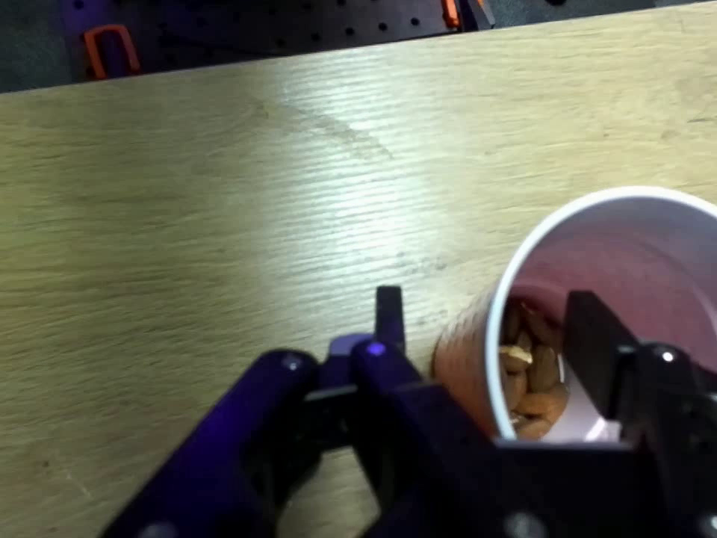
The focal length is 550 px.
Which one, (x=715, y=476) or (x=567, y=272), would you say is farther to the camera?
(x=567, y=272)

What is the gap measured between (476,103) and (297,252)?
0.430 feet

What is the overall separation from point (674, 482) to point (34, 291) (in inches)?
10.51

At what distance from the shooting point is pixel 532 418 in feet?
0.90

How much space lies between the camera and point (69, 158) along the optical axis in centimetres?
27.3

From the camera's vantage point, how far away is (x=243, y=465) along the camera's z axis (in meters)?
0.09

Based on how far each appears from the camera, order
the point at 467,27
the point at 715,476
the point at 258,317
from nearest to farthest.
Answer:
the point at 715,476
the point at 258,317
the point at 467,27

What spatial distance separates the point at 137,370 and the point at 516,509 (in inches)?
8.76

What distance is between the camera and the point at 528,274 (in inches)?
9.66

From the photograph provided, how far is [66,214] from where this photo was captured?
26.7 cm

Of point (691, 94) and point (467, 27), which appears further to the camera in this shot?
point (467, 27)

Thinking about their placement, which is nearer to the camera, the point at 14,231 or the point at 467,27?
the point at 14,231

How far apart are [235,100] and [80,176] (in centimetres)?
8.5

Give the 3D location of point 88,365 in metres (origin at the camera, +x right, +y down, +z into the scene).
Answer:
(-0.123, 0.044, 0.254)

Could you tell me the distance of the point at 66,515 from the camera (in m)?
0.24

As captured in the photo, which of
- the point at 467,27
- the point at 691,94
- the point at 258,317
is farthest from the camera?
the point at 467,27

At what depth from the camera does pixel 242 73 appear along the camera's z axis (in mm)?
293

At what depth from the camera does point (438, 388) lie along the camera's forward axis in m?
0.10

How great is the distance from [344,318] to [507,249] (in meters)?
0.10

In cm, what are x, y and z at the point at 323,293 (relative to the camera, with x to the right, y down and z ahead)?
(-1.7, 1.2, 27.3)

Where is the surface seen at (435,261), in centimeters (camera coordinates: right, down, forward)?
(4.0, -0.4, 28.4)

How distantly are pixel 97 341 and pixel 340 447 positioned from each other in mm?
178

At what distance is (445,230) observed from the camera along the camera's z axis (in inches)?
11.34
